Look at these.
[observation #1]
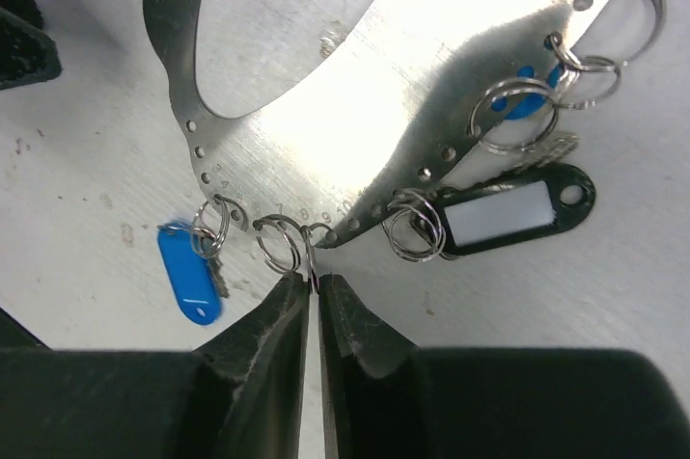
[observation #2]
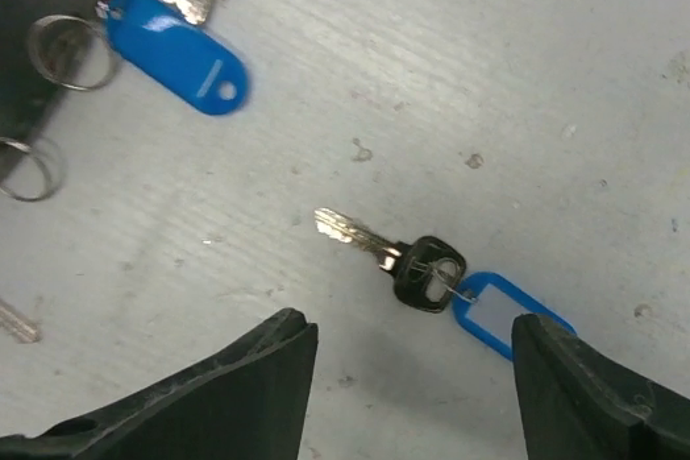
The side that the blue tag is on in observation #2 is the left.
